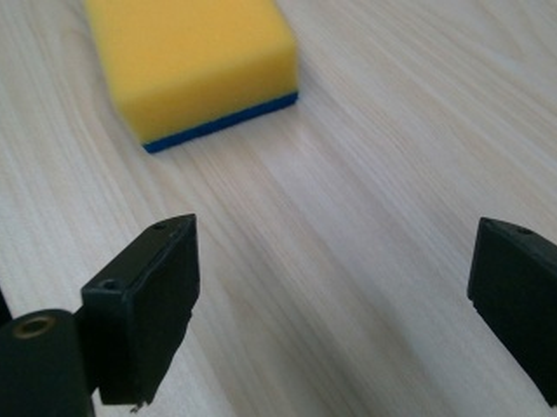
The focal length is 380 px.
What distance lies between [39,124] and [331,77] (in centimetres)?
13.1

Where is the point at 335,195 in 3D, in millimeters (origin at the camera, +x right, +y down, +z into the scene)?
(23, -5, 150)

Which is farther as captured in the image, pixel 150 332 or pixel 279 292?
pixel 279 292

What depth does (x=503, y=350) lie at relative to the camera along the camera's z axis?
0.410ft

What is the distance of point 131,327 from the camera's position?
6.5cm

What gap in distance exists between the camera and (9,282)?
14.4 cm

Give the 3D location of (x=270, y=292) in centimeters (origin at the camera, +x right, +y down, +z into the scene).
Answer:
(-0.3, 3.1, 13.7)

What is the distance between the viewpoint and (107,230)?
0.15 metres

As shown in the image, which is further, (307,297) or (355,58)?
(355,58)

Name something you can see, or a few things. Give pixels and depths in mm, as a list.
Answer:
- sponge (190, 59): 136 mm

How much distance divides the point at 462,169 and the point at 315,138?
0.201 ft

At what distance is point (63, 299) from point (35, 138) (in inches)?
2.93

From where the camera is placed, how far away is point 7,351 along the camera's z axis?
58 millimetres

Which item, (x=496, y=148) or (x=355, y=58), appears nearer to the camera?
(x=496, y=148)

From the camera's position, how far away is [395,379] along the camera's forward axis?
12.4 cm

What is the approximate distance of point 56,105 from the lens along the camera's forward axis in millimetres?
174

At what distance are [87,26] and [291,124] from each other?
117mm

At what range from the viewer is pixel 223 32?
140 millimetres
